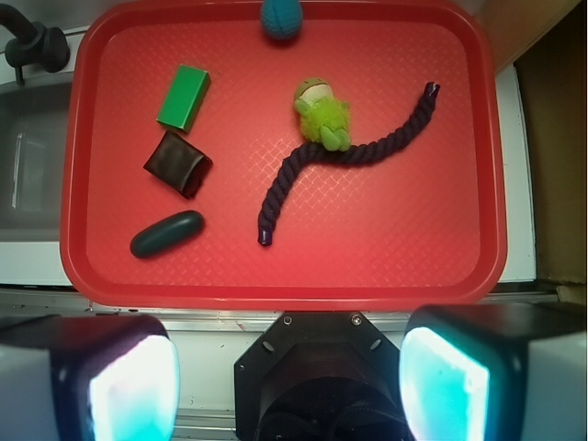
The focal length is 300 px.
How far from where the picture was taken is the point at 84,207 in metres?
0.29

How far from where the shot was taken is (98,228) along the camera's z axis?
29.2 cm

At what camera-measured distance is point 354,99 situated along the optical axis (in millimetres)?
297

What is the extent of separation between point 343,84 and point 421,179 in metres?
0.12

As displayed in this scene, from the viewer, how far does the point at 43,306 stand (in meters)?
0.30

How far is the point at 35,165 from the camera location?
312mm

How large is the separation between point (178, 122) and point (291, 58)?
0.428ft

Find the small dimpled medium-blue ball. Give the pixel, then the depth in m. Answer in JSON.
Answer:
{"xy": [282, 18], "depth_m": 0.275}

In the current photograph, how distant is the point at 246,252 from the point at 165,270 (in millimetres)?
80

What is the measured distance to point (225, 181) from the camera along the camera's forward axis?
0.29 m

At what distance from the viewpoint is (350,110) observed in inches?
11.65

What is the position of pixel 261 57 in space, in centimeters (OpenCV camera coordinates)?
(-1.8, -17.0, 30.1)

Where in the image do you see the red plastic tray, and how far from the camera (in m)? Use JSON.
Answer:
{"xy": [286, 281], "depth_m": 0.284}

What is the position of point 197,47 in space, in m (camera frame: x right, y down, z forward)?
(-0.084, -0.183, 0.303)

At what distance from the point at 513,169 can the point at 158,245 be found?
36.0cm

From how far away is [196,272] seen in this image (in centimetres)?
28.7
